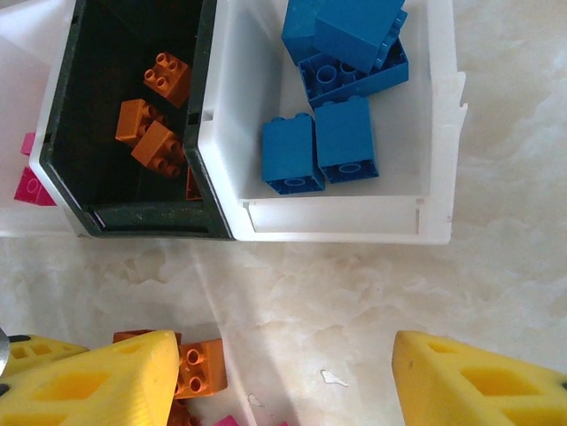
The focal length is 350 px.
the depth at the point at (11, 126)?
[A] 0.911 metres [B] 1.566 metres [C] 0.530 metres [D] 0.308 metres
[D]
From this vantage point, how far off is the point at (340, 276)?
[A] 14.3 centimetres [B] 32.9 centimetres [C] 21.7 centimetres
[C]
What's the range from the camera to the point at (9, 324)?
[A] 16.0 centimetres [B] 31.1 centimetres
[B]
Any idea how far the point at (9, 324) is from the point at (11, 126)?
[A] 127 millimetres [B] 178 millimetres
[B]
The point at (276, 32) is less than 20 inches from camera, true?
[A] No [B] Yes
[B]
